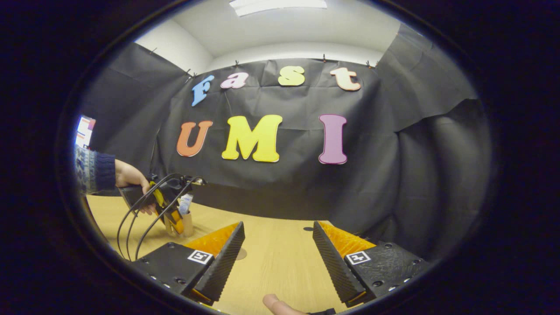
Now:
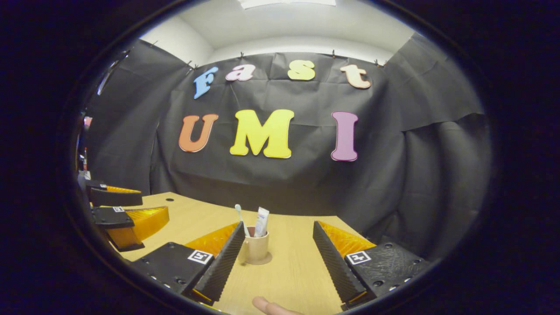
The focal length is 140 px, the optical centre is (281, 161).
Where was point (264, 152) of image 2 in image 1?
[253, 157]
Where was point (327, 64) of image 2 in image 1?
[317, 69]
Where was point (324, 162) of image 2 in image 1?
[312, 165]
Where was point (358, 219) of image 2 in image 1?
[351, 224]
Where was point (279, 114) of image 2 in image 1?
[268, 119]
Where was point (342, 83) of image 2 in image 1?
[332, 86]
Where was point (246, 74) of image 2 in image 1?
[239, 82]
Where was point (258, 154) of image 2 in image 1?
[247, 158]
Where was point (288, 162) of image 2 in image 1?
[275, 166]
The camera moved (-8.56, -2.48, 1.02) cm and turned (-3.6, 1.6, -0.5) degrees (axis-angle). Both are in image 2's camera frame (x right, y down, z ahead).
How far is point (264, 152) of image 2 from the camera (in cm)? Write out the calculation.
Match in image 1: (253, 157)
Lens distortion: small
With the camera's turn undone = (253, 157) rotated by (3.6, -1.6, 0.5) degrees = (249, 148)
Shift in x = 249 - 264 = -15 px
Pixels from centre = 249 - 281 = -32 px
Depth = (focal length * move right - pixels from centre * move ahead) / shift = (140 * (-8.56) - (-32) * 1.02) / (-15) = (-1198.4 - (-32.64)) / (-15) = -1165.76 / (-15) = 77.7 cm
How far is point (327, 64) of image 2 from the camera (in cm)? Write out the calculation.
Match in image 1: (317, 69)
Lens distortion: too large to triangulate
Depth by eye ≈ 76.5 cm
